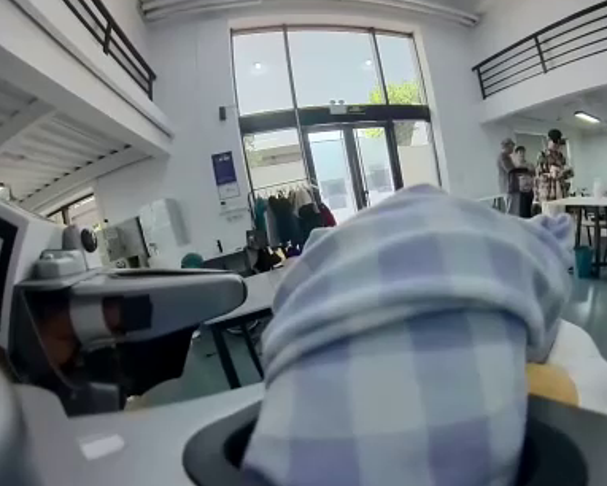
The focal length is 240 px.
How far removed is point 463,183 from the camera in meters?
3.823

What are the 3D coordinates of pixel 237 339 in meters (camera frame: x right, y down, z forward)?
(-0.684, 0.924, 2.345)

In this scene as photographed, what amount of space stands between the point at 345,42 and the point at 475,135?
3061mm

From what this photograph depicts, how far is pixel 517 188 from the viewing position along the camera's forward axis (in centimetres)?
252.1

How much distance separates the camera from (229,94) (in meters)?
3.433

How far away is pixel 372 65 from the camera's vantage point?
12.380 feet

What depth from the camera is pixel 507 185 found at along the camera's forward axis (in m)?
2.574

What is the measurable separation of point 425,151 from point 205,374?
15.408ft

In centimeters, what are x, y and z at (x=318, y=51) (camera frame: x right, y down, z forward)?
(4.5, -329.4, 367.4)

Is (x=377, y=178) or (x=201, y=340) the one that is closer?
(x=201, y=340)

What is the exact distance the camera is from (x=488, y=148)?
376.5 centimetres

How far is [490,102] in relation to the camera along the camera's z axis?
334.8 centimetres

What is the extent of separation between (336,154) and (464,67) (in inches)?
132.75

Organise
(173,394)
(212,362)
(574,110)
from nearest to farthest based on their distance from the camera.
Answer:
(173,394)
(212,362)
(574,110)

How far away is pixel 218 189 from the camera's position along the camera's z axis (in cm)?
350.4

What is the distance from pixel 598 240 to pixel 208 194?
177.42 inches

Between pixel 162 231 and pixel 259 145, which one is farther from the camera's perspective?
pixel 259 145

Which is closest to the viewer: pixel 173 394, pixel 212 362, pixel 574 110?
pixel 173 394

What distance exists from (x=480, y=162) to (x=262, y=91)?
4175 millimetres

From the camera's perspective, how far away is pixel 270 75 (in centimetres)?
363.1

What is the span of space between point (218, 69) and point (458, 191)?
14.940 ft

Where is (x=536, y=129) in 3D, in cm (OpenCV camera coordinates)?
(541.8, -308.5, 382.6)

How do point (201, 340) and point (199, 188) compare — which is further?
point (199, 188)
